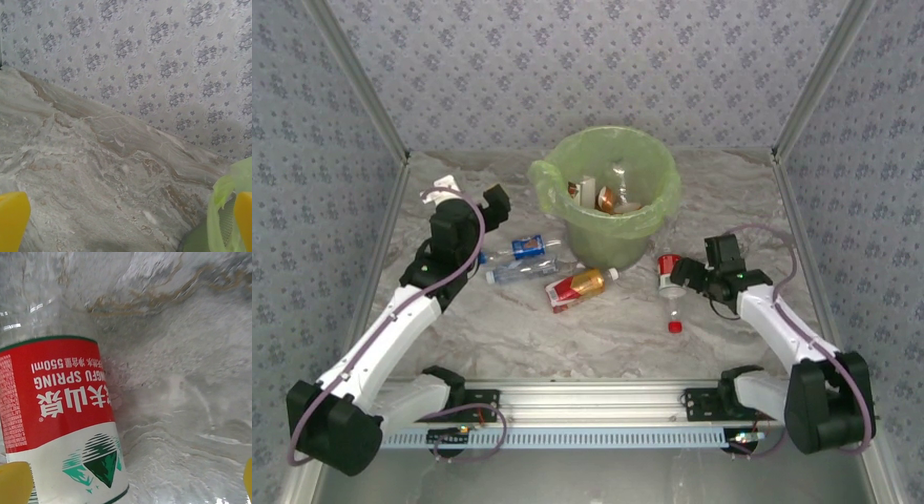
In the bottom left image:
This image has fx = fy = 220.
For the fingertips to be even with the red-label bottle at [55, 420], the arm must advance 0.02 m.
The side offset from the fingertips to the red-label bottle at [55, 420] works out to 0.04 m left.
To line the gripper up with the red-label bottle at [55, 420] in its own frame, it must move 0.01 m up.
